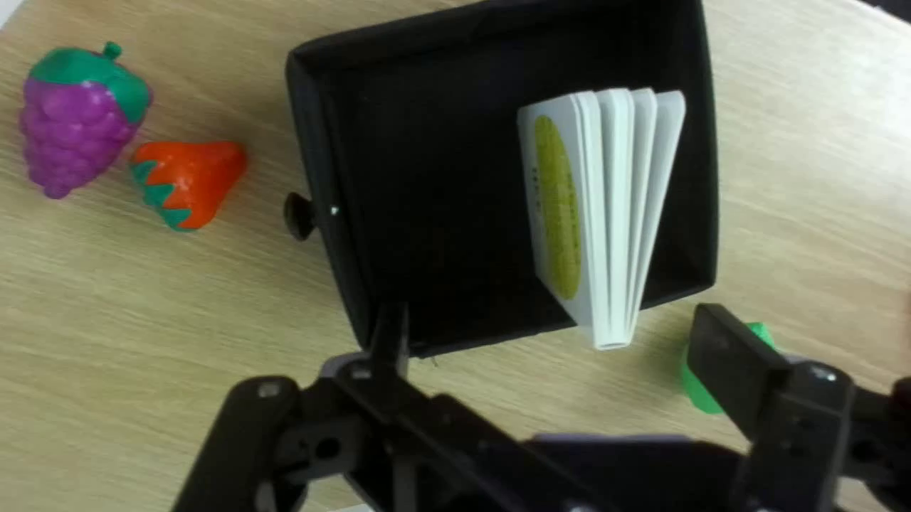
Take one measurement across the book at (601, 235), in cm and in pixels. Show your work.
True span ≈ 9.1 cm
Opposite edges: (601, 91), (601, 349)
Span in pixels = 349 - 91 = 258 px
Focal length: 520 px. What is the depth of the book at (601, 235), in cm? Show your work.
Distance from the camera = focal length * true span / span in pixels = 520 * 9.1 / 258 = 18.3 cm
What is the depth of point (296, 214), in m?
0.243
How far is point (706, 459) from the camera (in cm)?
9.1
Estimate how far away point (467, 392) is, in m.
0.322
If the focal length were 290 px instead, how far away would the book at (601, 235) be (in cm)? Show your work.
Distance from the camera = focal length * true span / span in pixels = 290 * 9.1 / 258 = 10.2 cm
